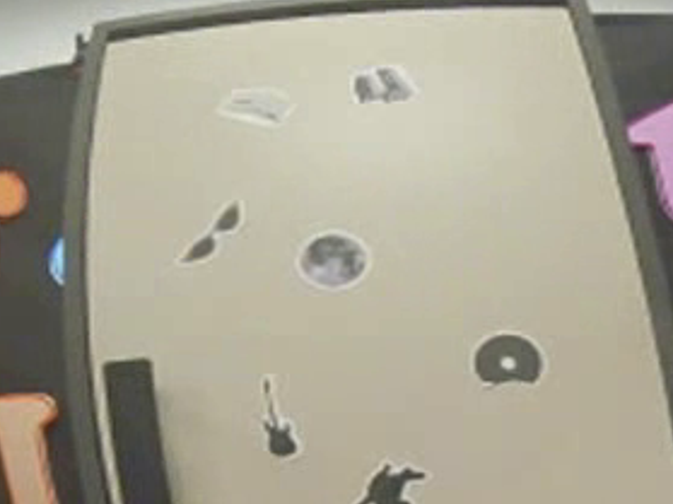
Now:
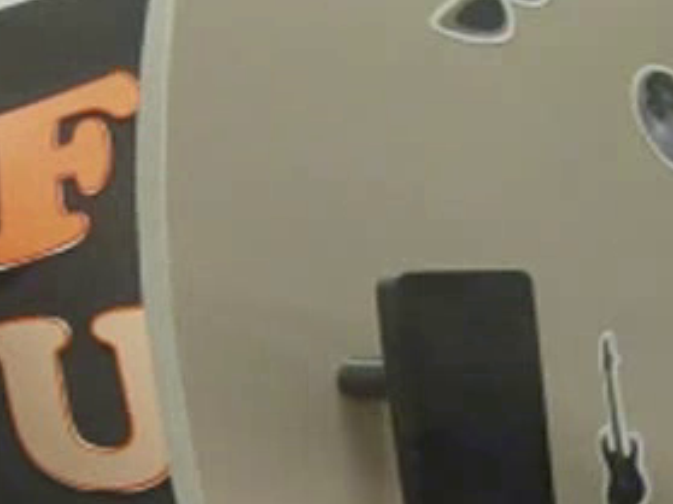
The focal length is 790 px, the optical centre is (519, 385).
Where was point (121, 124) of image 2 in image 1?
[6, 222]
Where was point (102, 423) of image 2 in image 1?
out of view
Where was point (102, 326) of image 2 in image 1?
out of view
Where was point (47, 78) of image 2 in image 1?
out of view
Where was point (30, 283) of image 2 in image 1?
out of view
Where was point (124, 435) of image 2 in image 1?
out of view
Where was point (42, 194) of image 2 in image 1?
out of view
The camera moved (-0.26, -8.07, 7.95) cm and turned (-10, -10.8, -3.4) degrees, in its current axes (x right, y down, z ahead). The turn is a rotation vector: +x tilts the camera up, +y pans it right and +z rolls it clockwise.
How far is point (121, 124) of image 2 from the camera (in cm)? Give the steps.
In image 1: (6, 222)
Lens distortion: too large to triangulate
Depth ≈ 99.6 cm
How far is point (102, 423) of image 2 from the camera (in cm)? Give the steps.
In image 1: out of view, so can't triangulate
Depth ≈ 98.7 cm
